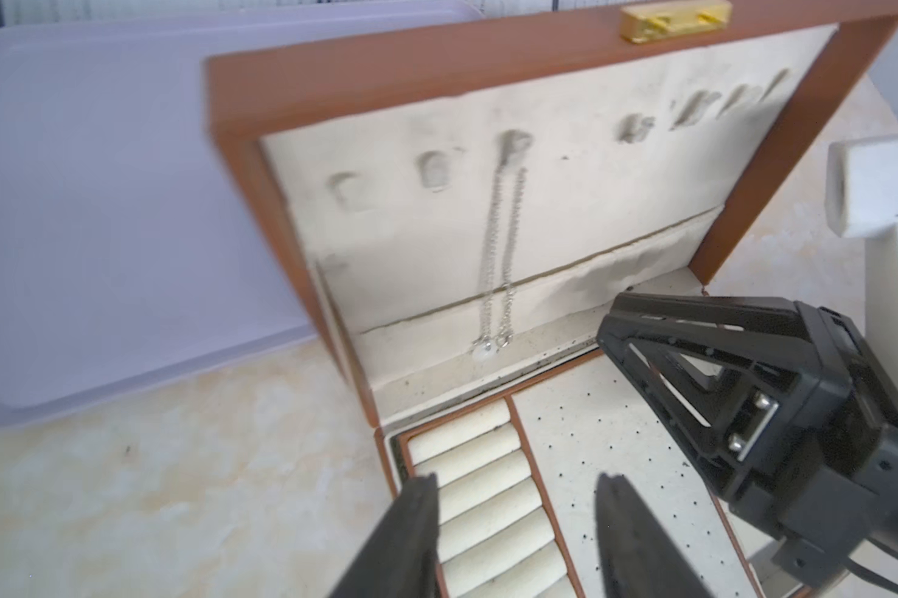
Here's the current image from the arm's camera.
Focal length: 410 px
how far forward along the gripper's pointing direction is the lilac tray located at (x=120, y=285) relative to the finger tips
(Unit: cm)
Roughly 15.2 centimeters.
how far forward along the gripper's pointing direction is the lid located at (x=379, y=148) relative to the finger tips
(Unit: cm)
Roughly 5.1 centimeters.
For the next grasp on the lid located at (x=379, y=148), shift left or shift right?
Left.
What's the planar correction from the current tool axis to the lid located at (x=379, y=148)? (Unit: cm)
The in-plane displacement from the gripper axis to the lid located at (x=379, y=148) amounts to 3.5 centimeters to the left and 6.1 centimeters up.
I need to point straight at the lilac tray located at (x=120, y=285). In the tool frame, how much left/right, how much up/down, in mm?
You'd move 234 millimeters to the left and 40 millimeters down.
